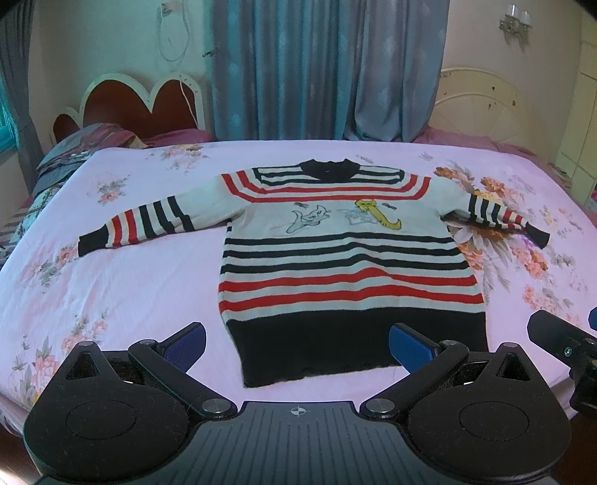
**Question:** what is distance of the surface at x=540, y=250 to the camera
Use meters.
**Answer:** Approx. 0.50 m

**Question:** i need the depth for the surface at x=343, y=150
Use meters.
**Answer:** Approx. 0.81 m

**Question:** How far apart, point to point, are the surface at x=540, y=250 and the surface at x=302, y=42? Use meters.
**Answer:** Approx. 1.69 m

**Question:** From the camera, how far is the surface at x=478, y=50? Use meters.
**Answer:** Approx. 1.34 m

**Question:** How much distance separates the camera from the surface at x=268, y=70? Use meters.
**Answer:** Approx. 1.49 m

**Question:** What's the depth of the surface at x=250, y=90 in this frame? Use meters.
**Answer:** Approx. 1.58 m

